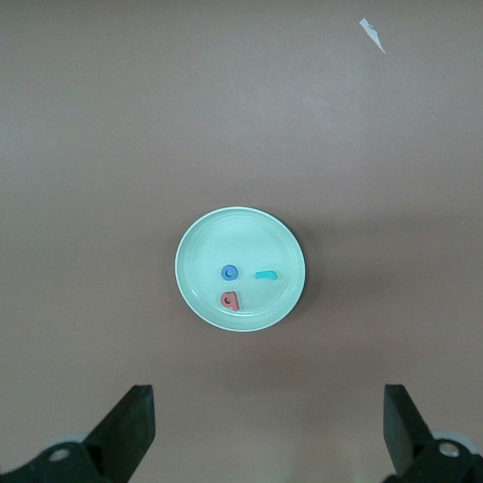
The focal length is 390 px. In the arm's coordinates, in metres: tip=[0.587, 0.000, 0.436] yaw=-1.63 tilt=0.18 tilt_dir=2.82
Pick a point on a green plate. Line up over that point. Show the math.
Green plate: pixel (246, 240)
Spot straight below the gripper: (301, 211)
Offset right in the image ≈ -0.085 m
Offset up in the image ≈ -0.043 m
Image right, in the arm's axes = (cos(yaw), sin(yaw)) = (cos(-1.63), sin(-1.63)) = (-0.059, -0.998)
Image up, in the arm's axes = (-sin(yaw), cos(yaw)) = (0.998, -0.059)
Move = offset right * image right + offset up * image up = -0.085 * (-0.059, -0.998) + (-0.043) * (0.998, -0.059) = (-0.038, 0.087) m
Goal = tip + move = (0.587, 0.000) + (-0.038, 0.087) = (0.549, 0.087) m
Distance to move = sqrt((-0.038)^2 + 0.087^2) = 0.095 m
Already lined up (within 0.02 m)? 0.095 >= 0.02, so no
